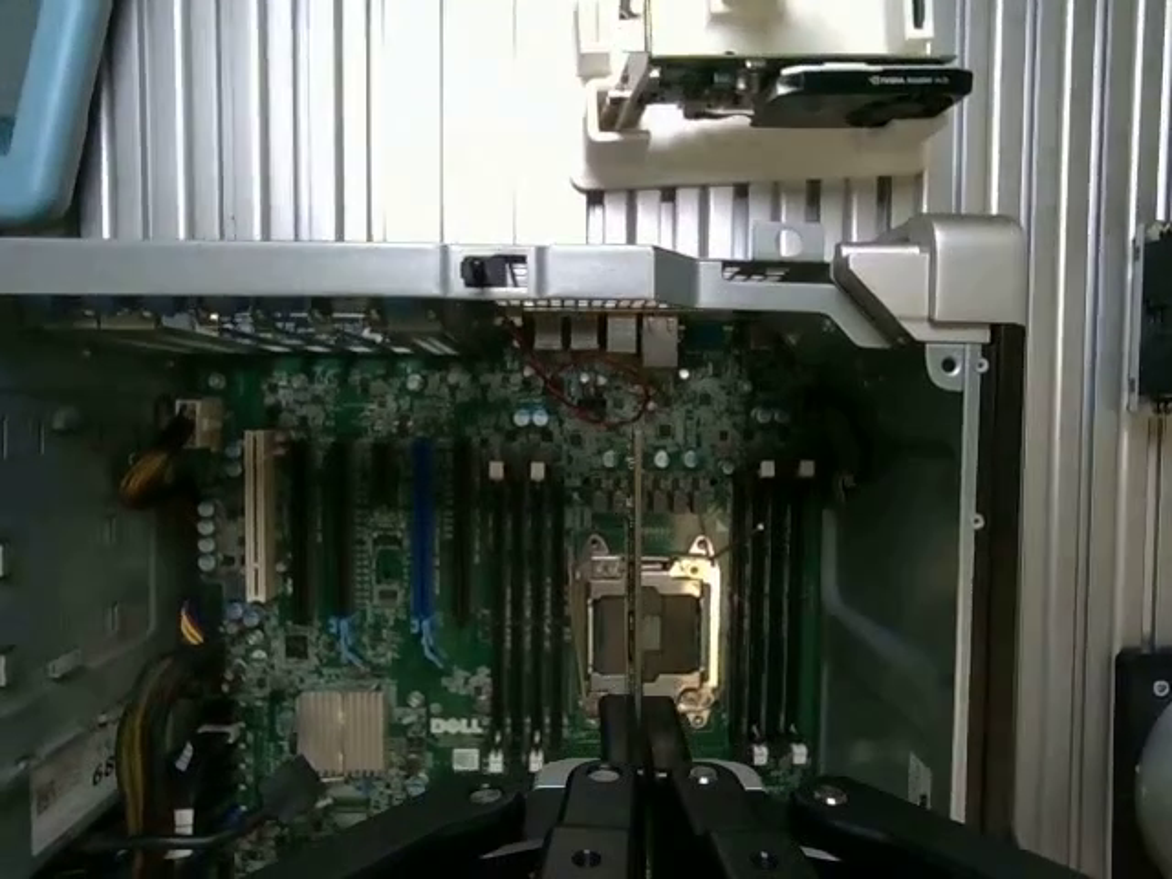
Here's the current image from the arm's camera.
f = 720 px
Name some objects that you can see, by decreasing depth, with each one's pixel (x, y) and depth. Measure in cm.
black plastic part: [1138, 707], 40.3 cm
black plastic part: [1154, 376], 38.2 cm
black plastic part: [519, 700], 37.8 cm
black plastic part: [500, 694], 37.7 cm
black plastic part: [557, 535], 37.7 cm
white plastic holder: [663, 149], 37.5 cm
green motherboard: [416, 563], 37.4 cm
black plastic part: [462, 471], 37.3 cm
black plastic part: [385, 464], 37.2 cm
black plastic part: [336, 484], 37.1 cm
black plastic part: [299, 458], 36.8 cm
black plastic part: [293, 788], 31.9 cm
black plastic part: [499, 270], 22.2 cm
black plastic part: [887, 834], 9.1 cm
black plastic part: [442, 832], 9.0 cm

